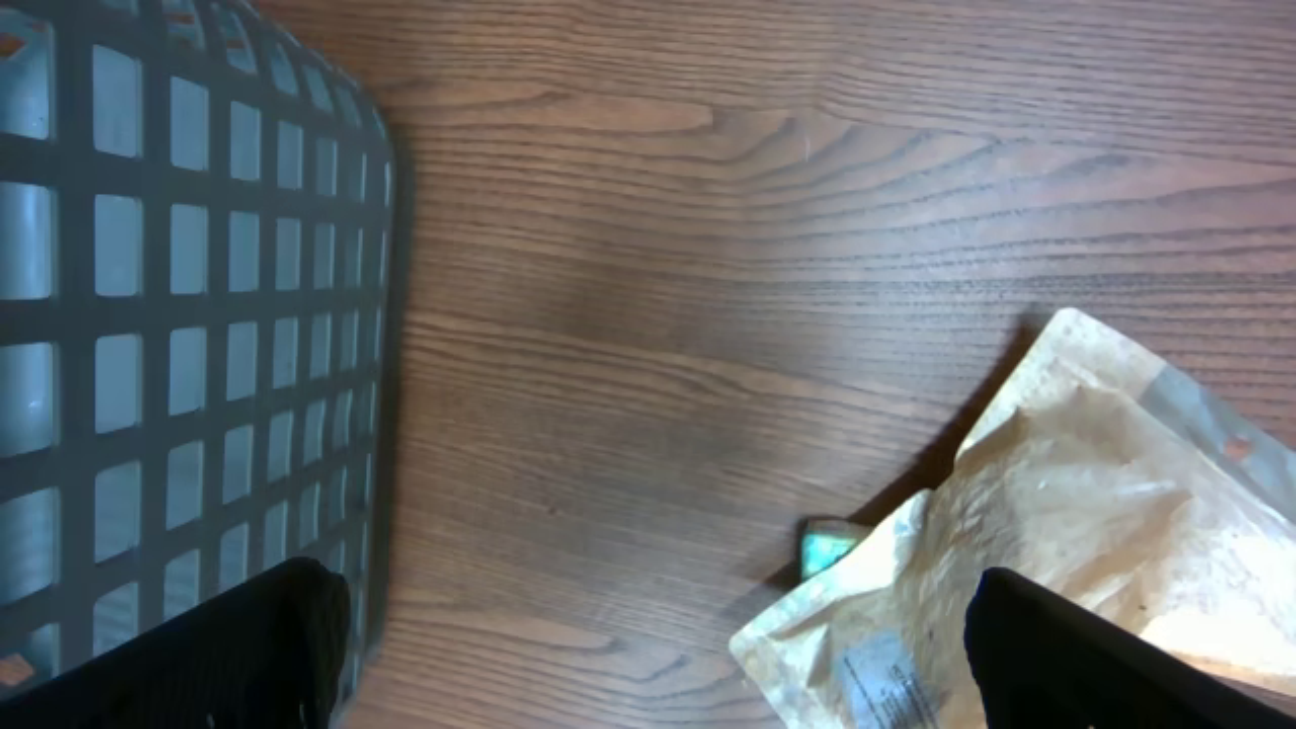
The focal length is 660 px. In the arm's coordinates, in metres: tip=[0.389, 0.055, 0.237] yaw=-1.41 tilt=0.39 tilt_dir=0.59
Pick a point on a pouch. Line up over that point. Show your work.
Pouch: pixel (1096, 537)
Spot straight below the gripper: (729, 387)
Error right in the image ~ 0.130 m
Error up in the image ~ -0.034 m
Image right, in the arm's axes = (cos(yaw), sin(yaw)) = (cos(-1.41), sin(-1.41)) = (0.160, -0.987)
Image up, in the arm's axes = (-sin(yaw), cos(yaw)) = (0.987, 0.160)
Move = error right * image right + error up * image up = 0.130 * (0.160, -0.987) + (-0.034) * (0.987, 0.160) = (-0.013, -0.134) m
Goal = tip + move = (0.389, 0.055) + (-0.013, -0.134) = (0.376, -0.079) m
Length of the move = sqrt((-0.013)**2 + (-0.134)**2) = 0.135 m
Lined up before the move (within 0.02 m)? 0.135 >= 0.02, so no
